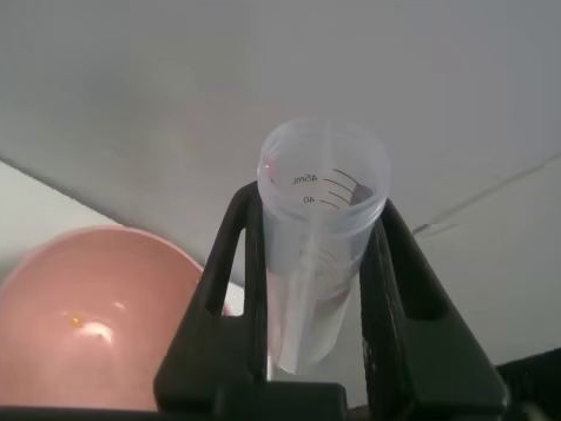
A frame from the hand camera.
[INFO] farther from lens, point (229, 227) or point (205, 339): point (229, 227)
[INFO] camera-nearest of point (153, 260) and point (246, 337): point (246, 337)
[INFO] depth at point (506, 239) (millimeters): 366
